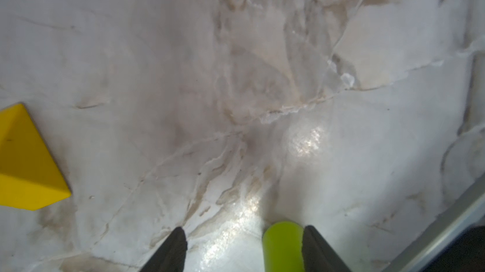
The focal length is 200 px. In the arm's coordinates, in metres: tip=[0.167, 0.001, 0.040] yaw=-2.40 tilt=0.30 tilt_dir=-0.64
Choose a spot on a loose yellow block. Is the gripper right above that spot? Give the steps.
Loose yellow block: pixel (12, 160)
Where the gripper would land: (245, 201)
Gap right in the image ≈ -0.117 m
Gap up in the image ≈ 0.032 m
Image right, in the arm's axes = (cos(yaw), sin(yaw)) = (cos(-2.40), sin(-2.40)) = (-0.737, -0.675)
Image up, in the arm's axes = (-sin(yaw), cos(yaw)) = (0.675, -0.737)
Move = gap right * image right + gap up * image up = -0.117 * (-0.737, -0.675) + 0.032 * (0.675, -0.737) = (0.108, 0.055) m
New position = tip + move = (0.167, 0.001) + (0.108, 0.055) = (0.275, 0.056) m
Length of the move = sqrt(0.108^2 + 0.055^2) = 0.121 m
Lined up (within 0.02 m)? 0.121 >= 0.02, so no
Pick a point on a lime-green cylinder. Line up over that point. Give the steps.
Lime-green cylinder: pixel (284, 254)
Where the gripper would land: (245, 201)
Gap right in the image ≈ 0.022 m
Gap up in the image ≈ -0.016 m
Image right, in the arm's axes = (cos(yaw), sin(yaw)) = (cos(-2.40), sin(-2.40)) = (-0.737, -0.675)
Image up, in the arm's axes = (-sin(yaw), cos(yaw)) = (0.675, -0.737)
Move = gap right * image right + gap up * image up = 0.022 * (-0.737, -0.675) + (-0.016) * (0.675, -0.737) = (-0.027, -0.003) m
New position = tip + move = (0.167, 0.001) + (-0.027, -0.003) = (0.140, -0.002) m
Length of the move = sqrt((-0.027)^2 + (-0.003)^2) = 0.027 m
Lined up already (within 0.02 m)? 0.027 >= 0.02, so no
